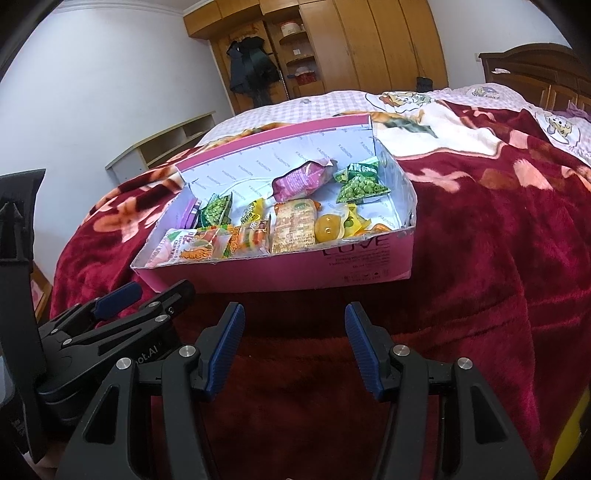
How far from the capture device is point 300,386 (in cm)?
13.7

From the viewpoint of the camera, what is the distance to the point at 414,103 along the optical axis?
24.56 inches

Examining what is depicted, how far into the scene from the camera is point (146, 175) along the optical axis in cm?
47.0

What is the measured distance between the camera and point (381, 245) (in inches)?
5.43

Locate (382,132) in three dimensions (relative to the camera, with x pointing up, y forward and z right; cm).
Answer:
(26.6, 44.5, 19.8)

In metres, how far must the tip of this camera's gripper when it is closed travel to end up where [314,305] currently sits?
0.047

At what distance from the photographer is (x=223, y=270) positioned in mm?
170

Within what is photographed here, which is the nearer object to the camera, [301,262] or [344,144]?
[301,262]

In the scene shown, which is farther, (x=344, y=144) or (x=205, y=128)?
(x=205, y=128)

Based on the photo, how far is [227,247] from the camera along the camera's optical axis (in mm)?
207

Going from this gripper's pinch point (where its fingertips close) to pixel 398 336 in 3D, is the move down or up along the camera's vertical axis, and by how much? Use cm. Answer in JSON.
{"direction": "down", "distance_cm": 2.6}

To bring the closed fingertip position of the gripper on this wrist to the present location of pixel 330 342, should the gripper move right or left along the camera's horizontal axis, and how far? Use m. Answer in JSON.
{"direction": "right", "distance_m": 0.024}

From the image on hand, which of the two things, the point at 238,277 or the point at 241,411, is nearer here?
the point at 241,411

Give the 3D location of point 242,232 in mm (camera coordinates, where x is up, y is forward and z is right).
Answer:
(16, 219, -53)

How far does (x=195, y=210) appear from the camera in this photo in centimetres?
25.4

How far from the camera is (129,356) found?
0.070 m

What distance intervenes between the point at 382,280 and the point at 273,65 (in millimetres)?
3307

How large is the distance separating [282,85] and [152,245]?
3.239 m

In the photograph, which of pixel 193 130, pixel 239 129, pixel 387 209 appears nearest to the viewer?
pixel 387 209

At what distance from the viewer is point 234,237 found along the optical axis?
0.215 meters

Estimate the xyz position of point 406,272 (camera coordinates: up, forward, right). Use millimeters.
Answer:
(-18, 157, 83)

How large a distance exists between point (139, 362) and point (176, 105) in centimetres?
259.0

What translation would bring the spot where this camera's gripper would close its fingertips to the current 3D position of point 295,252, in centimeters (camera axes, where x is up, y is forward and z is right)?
(3.4, 1.7, -0.2)

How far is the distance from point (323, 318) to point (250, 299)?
0.065m

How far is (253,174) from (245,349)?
0.219 metres

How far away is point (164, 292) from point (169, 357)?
0.248 feet

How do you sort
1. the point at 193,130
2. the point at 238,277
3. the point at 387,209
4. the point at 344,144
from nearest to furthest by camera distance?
the point at 238,277 → the point at 387,209 → the point at 344,144 → the point at 193,130
